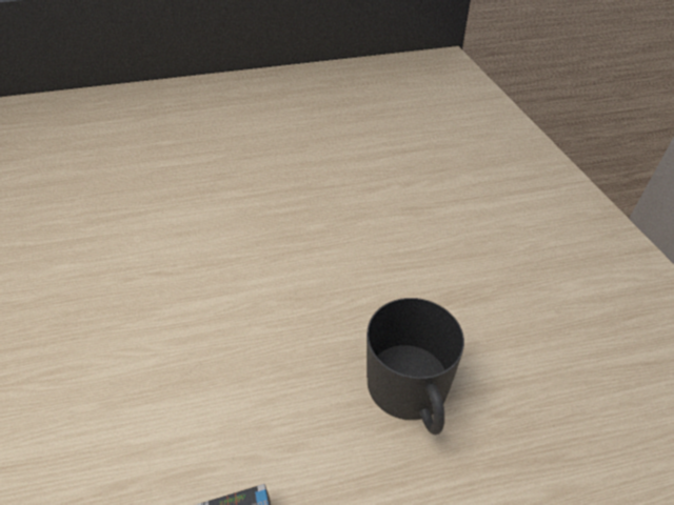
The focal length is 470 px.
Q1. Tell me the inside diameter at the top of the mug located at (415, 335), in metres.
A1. 0.09 m

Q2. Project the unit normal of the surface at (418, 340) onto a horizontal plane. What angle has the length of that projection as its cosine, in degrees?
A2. 2 deg

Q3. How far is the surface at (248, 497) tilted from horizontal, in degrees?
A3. 0 deg

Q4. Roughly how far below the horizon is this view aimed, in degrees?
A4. 45 deg

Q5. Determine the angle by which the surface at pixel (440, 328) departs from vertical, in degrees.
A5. 1 deg

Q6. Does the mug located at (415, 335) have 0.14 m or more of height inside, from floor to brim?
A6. no

